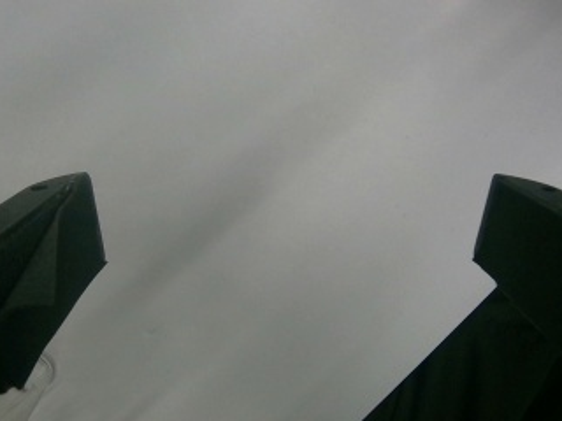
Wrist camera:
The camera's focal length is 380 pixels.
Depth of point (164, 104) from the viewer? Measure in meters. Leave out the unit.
0.157
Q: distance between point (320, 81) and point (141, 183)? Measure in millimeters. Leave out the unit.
91
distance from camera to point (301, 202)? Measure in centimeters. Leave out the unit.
17.8
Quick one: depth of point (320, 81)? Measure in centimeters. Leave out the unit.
17.4
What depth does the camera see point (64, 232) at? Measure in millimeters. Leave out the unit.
73
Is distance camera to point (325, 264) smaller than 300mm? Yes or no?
yes
